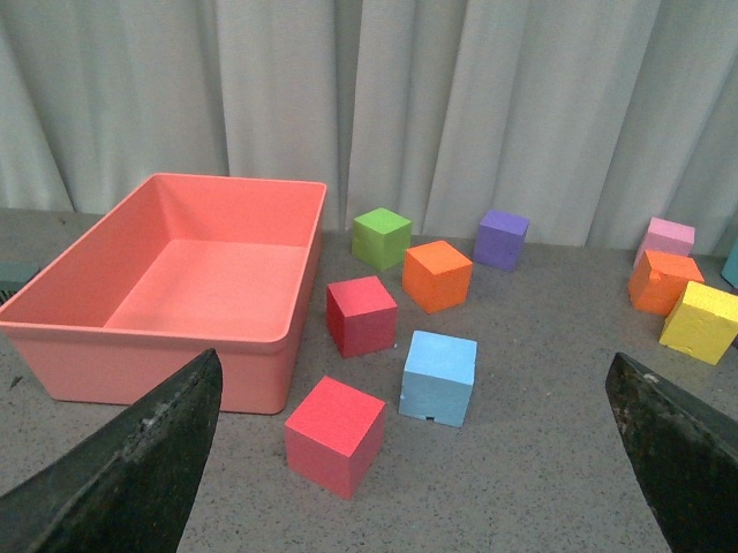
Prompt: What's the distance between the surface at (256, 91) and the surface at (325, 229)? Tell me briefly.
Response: 9.1 inches

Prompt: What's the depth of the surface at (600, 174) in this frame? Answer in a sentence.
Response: The depth is 26.6 inches.

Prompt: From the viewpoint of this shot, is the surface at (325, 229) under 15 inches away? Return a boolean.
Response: False

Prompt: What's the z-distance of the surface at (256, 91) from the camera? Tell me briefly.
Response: Somewhere near 25.5 inches.

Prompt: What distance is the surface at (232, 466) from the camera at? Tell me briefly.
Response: Looks like 15.2 inches.

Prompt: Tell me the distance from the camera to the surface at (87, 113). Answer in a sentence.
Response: I'd estimate 27.3 inches.

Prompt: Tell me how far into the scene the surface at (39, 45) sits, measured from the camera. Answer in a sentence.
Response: Its depth is about 25.4 inches.

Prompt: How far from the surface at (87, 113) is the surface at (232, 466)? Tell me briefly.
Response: Best guess: 23.7 inches.

